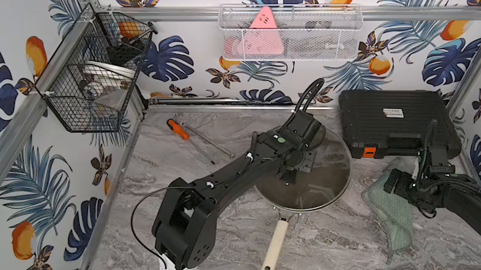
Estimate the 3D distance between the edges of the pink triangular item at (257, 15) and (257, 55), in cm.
10.7
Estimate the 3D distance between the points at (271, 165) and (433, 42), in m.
0.768
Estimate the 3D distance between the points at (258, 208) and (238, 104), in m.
0.497
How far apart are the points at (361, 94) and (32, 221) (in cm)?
103.8
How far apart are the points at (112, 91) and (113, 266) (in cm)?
46.4
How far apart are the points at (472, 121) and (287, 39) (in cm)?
71.5
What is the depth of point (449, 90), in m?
1.219
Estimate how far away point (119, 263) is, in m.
0.873
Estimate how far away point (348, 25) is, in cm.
96.5
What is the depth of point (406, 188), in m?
0.842
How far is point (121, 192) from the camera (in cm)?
101.5
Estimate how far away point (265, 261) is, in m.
0.770
